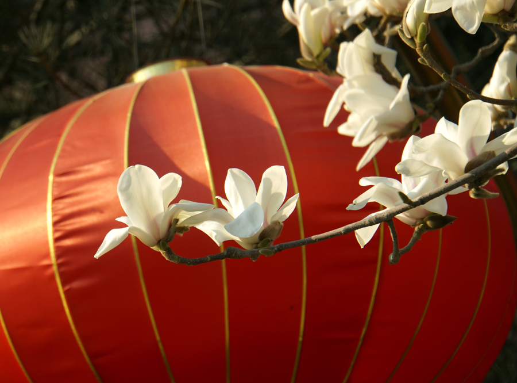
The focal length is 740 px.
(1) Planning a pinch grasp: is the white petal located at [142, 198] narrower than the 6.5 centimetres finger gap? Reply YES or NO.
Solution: YES
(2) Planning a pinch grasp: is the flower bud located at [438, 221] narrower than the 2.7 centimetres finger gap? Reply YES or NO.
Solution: YES
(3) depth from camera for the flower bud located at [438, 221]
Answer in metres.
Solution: roughly 0.699 metres
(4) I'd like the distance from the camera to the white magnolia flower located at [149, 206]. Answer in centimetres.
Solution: roughly 67.6 centimetres
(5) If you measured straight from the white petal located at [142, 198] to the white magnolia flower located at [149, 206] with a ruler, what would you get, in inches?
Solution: roughly 0.4 inches
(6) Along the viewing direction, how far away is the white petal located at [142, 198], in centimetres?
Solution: roughly 67.3 centimetres
